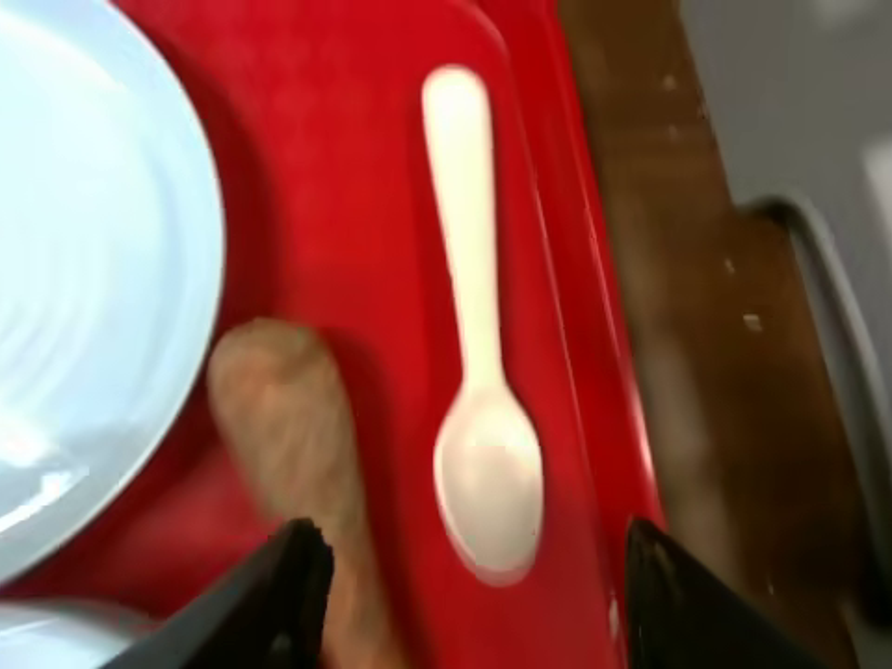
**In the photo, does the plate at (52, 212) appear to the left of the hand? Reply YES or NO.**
YES

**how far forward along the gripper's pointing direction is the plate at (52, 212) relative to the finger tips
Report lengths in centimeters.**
Estimated 9.7 centimeters.

